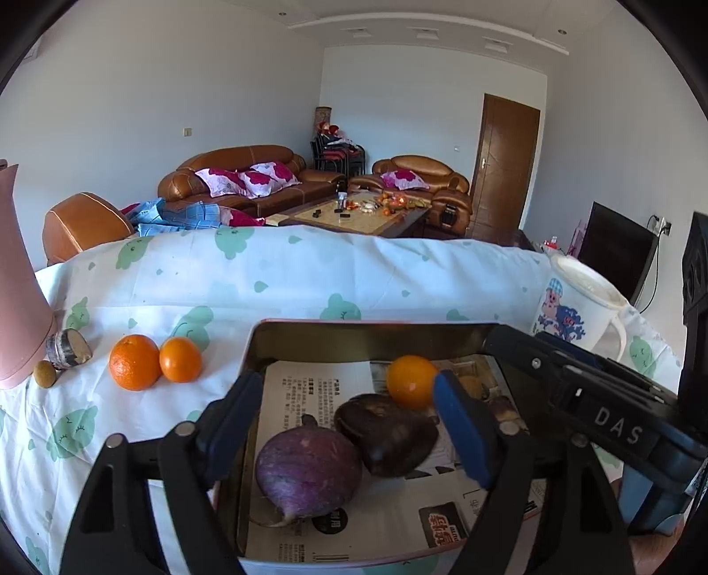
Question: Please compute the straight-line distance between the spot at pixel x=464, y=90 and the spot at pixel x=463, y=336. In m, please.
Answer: Best guess: 4.45 meters.

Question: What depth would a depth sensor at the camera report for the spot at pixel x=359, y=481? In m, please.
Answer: Its depth is about 0.11 meters.

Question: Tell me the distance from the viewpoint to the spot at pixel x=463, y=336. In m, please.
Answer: Maybe 0.21 meters.

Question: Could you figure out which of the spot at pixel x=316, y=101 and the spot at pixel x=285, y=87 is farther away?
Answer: The farther one is the spot at pixel x=316, y=101.

